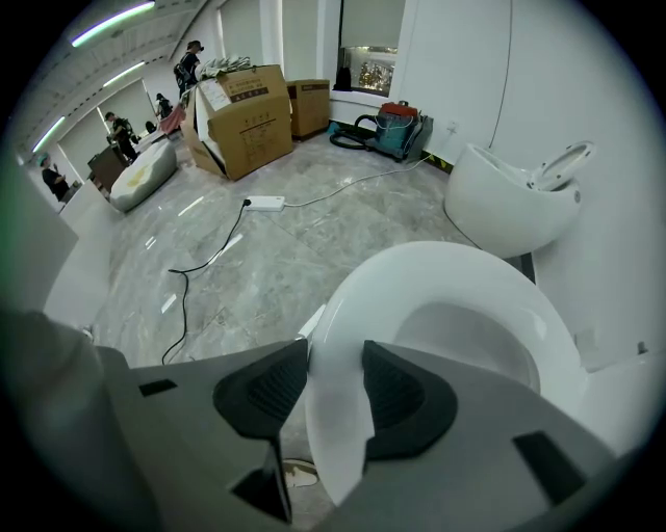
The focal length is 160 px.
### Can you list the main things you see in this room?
I see cardboard boxes, toilet-like white fixtures, a vacuum-like machine with a hose, a power strip with cords, a window and some people in the background.

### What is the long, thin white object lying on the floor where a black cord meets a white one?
It looks like a power strip.

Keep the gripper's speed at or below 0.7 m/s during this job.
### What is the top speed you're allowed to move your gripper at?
0.7 m/s

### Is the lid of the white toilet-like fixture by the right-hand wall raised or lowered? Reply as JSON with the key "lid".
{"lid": "raised"}

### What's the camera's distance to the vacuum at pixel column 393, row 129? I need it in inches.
~37.6in

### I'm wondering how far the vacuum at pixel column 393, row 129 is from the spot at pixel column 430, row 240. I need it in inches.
~37.5in

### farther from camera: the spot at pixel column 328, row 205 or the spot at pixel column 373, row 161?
The spot at pixel column 373, row 161

